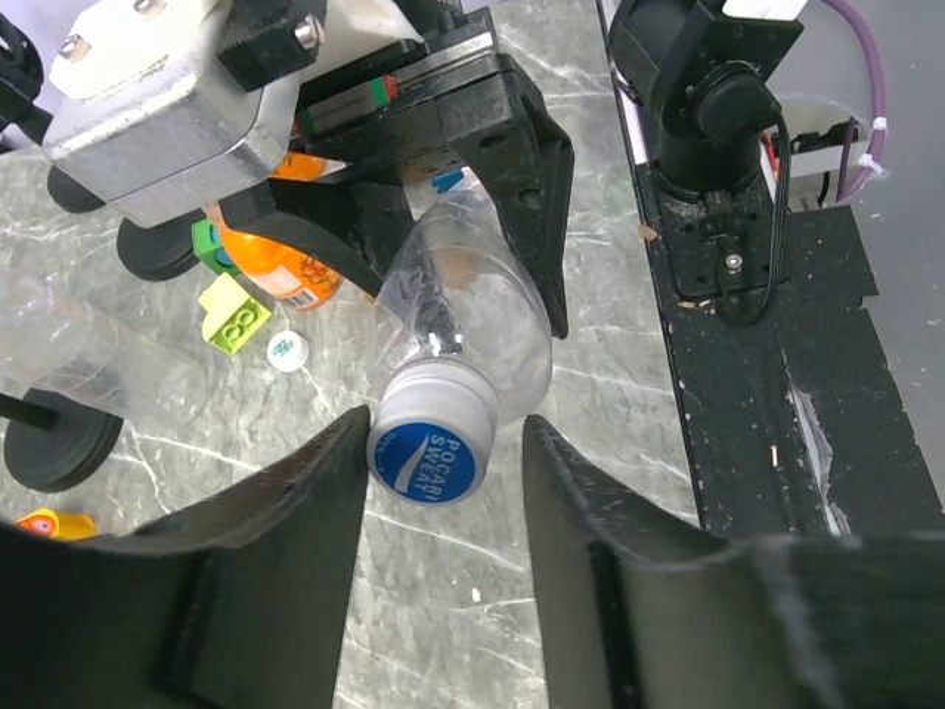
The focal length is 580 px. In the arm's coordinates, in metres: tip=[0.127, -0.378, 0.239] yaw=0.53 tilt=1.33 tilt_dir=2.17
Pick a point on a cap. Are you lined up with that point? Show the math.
Cap: at (431, 439)
Where the gripper would land, going straight down: (447, 426)
Offset right in the image ≈ 0.001 m
Offset up in the image ≈ -0.008 m
Image right, in the arm's axes = (cos(yaw), sin(yaw)) = (cos(0.53), sin(0.53)) = (0.863, 0.506)
Image up, in the arm's axes = (-sin(yaw), cos(yaw)) = (-0.506, 0.863)
Move = offset right * image right + offset up * image up = 0.001 * (0.863, 0.506) + (-0.008) * (-0.506, 0.863) = (0.005, -0.006) m
Target = tip + move = (0.127, -0.378) + (0.005, -0.006) = (0.132, -0.384) m
Distance to move = sqrt(0.005^2 + (-0.006)^2) = 0.008 m
Lined up (within 0.02 m)? 0.008 < 0.02, so yes
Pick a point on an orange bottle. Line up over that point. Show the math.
Orange bottle: at (281, 269)
Where the gripper would land, going straight down: (447, 426)
Offset right in the image ≈ -0.183 m
Offset up in the image ≈ 0.184 m
Image right, in the arm's axes = (cos(yaw), sin(yaw)) = (cos(0.53), sin(0.53)) = (0.863, 0.506)
Image up, in the arm's axes = (-sin(yaw), cos(yaw)) = (-0.506, 0.863)
Move = offset right * image right + offset up * image up = -0.183 * (0.863, 0.506) + 0.184 * (-0.506, 0.863) = (-0.251, 0.066) m
Target = tip + move = (0.127, -0.378) + (-0.251, 0.066) = (-0.124, -0.312) m
Distance to move = sqrt((-0.251)^2 + 0.066^2) = 0.260 m
Already lined up (within 0.02 m)? 0.260 >= 0.02, so no
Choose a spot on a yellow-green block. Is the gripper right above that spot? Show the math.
Yellow-green block: at (234, 318)
Where the gripper would land, going straight down: (447, 426)
Offset right in the image ≈ -0.247 m
Offset up in the image ≈ 0.172 m
Image right, in the arm's axes = (cos(yaw), sin(yaw)) = (cos(0.53), sin(0.53)) = (0.863, 0.506)
Image up, in the arm's axes = (-sin(yaw), cos(yaw)) = (-0.506, 0.863)
Move = offset right * image right + offset up * image up = -0.247 * (0.863, 0.506) + 0.172 * (-0.506, 0.863) = (-0.300, 0.023) m
Target = tip + move = (0.127, -0.378) + (-0.300, 0.023) = (-0.173, -0.355) m
Distance to move = sqrt((-0.300)^2 + 0.023^2) = 0.301 m
Lined up (within 0.02 m)? 0.301 >= 0.02, so no
